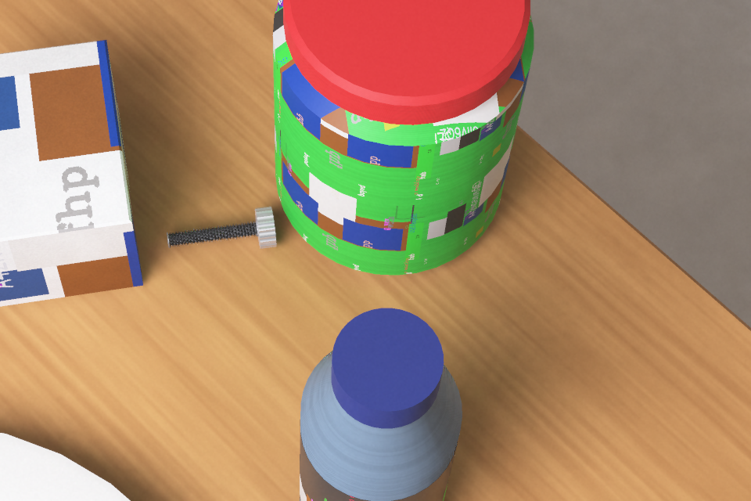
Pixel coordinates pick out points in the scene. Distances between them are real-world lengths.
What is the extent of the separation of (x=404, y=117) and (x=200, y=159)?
0.14 metres

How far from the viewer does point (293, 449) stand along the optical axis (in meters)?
0.59

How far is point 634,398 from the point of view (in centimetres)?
60.2

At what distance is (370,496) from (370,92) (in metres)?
0.12

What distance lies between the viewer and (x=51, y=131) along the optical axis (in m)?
0.58

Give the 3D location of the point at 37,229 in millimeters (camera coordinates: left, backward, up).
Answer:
(109, -566, 7)

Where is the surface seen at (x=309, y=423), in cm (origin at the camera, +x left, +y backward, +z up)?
(1.9, -49.7, -4.9)

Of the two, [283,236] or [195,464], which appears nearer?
[195,464]

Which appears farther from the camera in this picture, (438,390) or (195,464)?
(195,464)

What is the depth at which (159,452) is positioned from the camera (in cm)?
58.6

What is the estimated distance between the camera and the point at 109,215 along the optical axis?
56.9 cm

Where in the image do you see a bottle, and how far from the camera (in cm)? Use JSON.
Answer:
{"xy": [379, 414], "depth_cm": 46.6}

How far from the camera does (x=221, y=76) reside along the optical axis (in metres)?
0.65

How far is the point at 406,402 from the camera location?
465 millimetres

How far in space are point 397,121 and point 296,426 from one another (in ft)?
0.41

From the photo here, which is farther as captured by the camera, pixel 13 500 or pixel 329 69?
pixel 13 500

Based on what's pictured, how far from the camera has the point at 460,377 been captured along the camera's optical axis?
0.60 metres
